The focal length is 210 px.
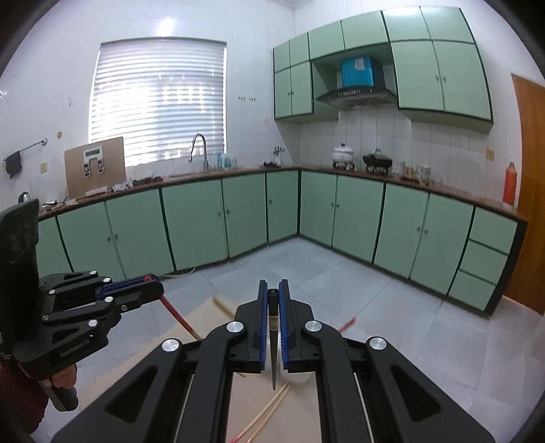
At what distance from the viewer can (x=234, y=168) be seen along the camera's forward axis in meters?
2.029

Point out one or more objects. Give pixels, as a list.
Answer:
- black tapered chopstick (273, 344)

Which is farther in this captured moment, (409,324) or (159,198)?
(159,198)

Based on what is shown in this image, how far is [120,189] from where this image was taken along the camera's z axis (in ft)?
3.905

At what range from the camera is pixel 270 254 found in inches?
78.98

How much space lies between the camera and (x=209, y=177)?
1.529 metres

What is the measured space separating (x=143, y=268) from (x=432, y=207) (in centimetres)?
220.1

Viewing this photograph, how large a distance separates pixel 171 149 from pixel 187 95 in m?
0.596

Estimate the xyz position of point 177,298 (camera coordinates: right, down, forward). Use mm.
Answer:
(-689, 484, 1356)

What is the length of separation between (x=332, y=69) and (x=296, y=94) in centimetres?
57.5

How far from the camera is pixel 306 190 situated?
2118 mm

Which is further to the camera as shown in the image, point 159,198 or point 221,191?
point 221,191

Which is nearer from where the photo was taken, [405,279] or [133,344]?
[133,344]

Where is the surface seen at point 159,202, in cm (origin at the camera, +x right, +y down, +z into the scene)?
(-82.7, -21.8, 136.9)

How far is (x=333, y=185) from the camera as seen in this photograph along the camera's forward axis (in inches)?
71.80

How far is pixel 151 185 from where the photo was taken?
1291 mm

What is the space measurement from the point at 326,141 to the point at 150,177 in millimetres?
2038

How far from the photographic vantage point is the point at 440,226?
1.117 meters
